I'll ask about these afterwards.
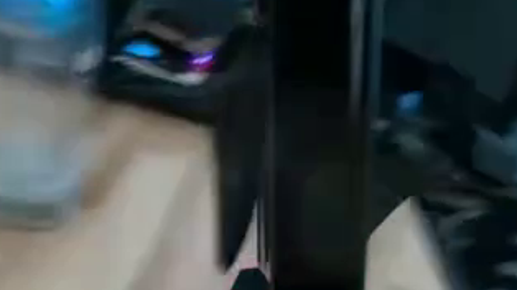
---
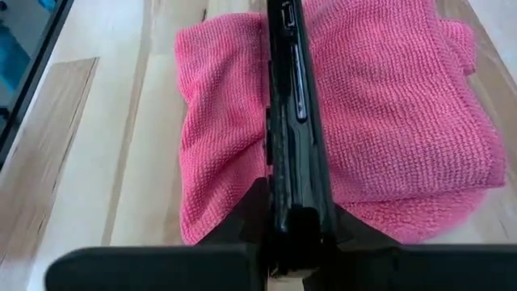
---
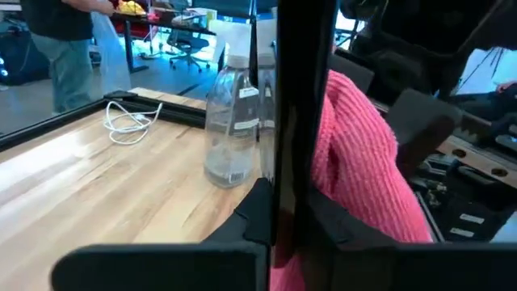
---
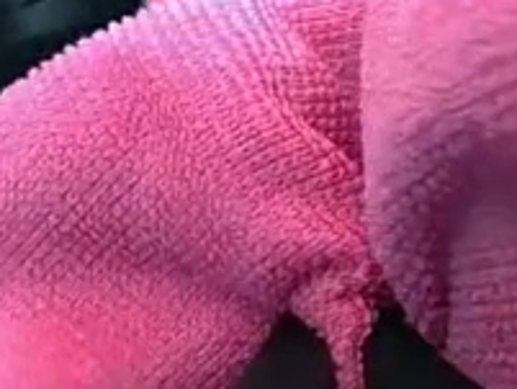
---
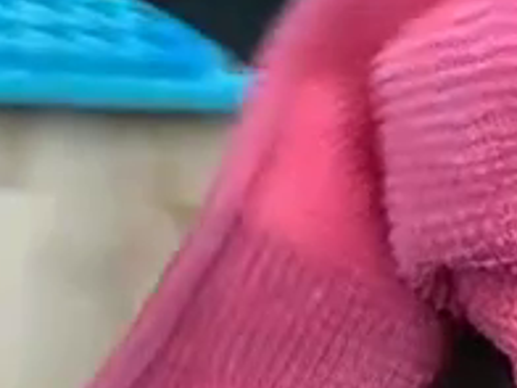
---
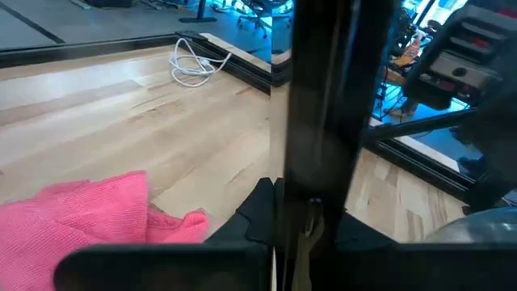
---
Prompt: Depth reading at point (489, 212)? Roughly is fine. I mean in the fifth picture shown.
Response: Point (489, 212) sits about 0.09 metres away.

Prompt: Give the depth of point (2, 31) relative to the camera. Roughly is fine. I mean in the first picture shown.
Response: Close to 0.32 metres.

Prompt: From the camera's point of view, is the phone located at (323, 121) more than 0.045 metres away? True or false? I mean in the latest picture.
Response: true

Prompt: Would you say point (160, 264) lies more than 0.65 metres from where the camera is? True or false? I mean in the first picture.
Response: false

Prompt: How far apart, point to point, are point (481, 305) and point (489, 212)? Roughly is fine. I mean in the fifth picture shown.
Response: Straight line: 0.01 metres.

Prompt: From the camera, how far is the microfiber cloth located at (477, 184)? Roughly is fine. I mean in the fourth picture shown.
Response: Roughly 0.09 metres.

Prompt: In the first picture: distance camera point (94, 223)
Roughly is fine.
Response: Close to 0.38 metres.

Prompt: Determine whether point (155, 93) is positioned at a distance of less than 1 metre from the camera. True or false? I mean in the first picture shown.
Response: true

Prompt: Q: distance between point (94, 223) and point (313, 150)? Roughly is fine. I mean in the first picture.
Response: That's roughly 0.34 metres.

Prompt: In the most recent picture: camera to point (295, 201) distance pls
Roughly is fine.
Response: It's about 0.07 metres away.

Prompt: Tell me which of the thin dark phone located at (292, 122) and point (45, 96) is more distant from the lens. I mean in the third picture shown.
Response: Point (45, 96) is deeper.

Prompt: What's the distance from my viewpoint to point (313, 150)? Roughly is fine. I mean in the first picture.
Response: The camera is 0.07 metres from point (313, 150).

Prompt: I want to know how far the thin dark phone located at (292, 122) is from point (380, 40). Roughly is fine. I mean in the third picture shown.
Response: I get 0.11 metres.

